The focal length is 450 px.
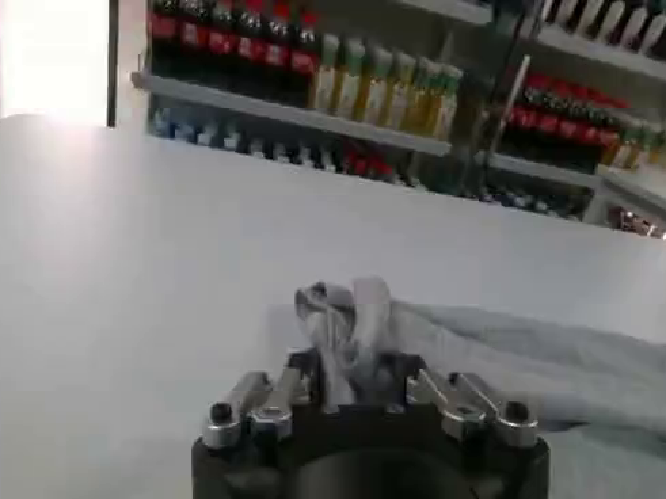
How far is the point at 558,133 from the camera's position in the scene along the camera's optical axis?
137.2 cm

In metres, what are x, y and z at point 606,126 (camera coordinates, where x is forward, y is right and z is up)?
(1.387, 0.846, 0.379)

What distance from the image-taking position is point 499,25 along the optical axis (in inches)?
46.38

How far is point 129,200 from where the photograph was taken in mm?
344

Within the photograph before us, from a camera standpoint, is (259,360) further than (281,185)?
No

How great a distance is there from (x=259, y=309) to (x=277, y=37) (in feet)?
3.506

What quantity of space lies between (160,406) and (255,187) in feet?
0.921

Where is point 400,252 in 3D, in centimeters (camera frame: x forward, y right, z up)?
(38.3, 5.7, -0.3)

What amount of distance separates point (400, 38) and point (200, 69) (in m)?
0.722

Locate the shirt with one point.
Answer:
(600, 373)

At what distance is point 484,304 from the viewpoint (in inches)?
13.24

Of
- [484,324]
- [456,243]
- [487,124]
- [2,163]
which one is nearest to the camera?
[484,324]

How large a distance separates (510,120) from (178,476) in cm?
138.9

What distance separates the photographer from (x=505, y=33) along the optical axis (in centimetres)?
114.9

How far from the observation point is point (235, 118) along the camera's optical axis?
142.2cm

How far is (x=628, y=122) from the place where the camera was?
1.405 metres

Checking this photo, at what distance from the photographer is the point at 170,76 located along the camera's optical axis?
1.147 meters

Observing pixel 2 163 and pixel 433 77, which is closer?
pixel 2 163
